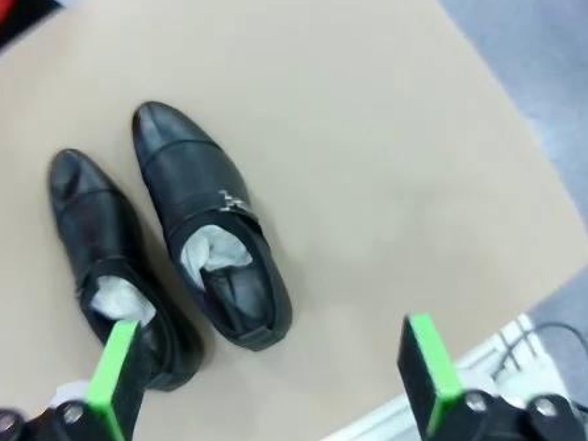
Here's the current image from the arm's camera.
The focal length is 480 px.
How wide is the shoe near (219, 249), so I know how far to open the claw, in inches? 3.1 in
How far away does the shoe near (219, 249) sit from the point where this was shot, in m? 0.416 m
